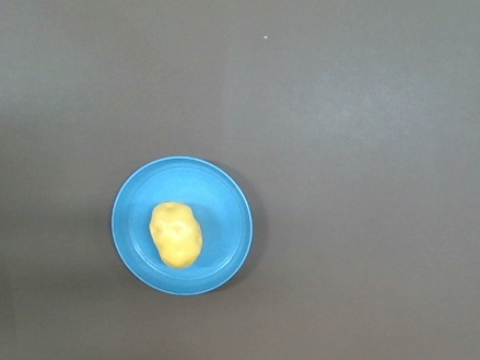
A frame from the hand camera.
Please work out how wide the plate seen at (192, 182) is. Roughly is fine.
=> About 20 cm, judging by the image.
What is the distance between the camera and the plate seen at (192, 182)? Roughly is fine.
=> Roughly 60 cm.
